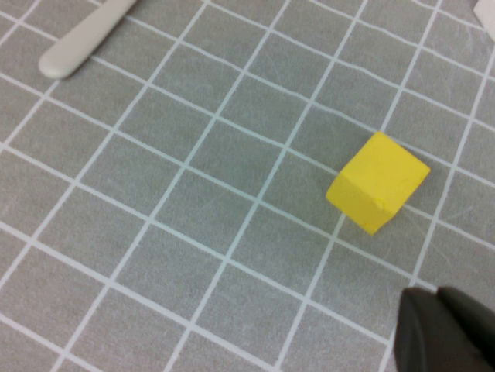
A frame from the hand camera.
(1) How wide do my fingers need to spread to hold the yellow cube at (377,182) in centimeters? Reply in plain English.
Solution: Just about 4.8 centimeters.
(2) Give me the depth of the yellow cube at (377,182). In centimeters, please. Reply in plain English.
Solution: Depth: 24.2 centimeters.
